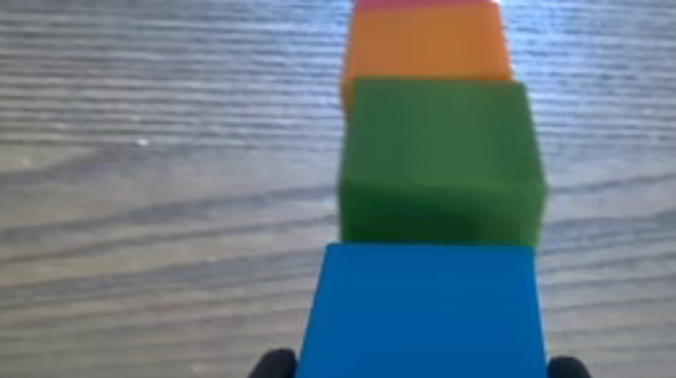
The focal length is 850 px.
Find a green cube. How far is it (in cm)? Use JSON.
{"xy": [441, 166], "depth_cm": 10.6}
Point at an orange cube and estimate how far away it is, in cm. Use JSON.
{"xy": [441, 42], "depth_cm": 13.5}
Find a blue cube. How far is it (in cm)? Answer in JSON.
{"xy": [423, 361], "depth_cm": 8.2}
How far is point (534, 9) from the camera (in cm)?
20.4
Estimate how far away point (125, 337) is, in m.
0.257
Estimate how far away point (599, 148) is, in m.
0.225
